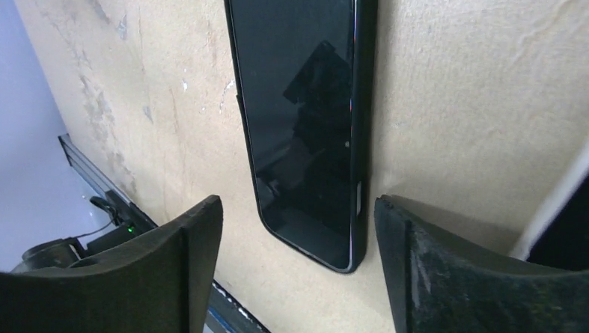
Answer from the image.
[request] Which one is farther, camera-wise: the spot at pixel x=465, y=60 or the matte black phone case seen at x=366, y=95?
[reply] The matte black phone case seen at x=366, y=95.
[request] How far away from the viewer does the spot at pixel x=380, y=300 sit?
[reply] Roughly 7.2 inches.
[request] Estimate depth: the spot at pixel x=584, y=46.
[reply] Roughly 3.3 inches.
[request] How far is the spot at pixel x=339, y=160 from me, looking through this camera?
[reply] Roughly 5.7 inches.
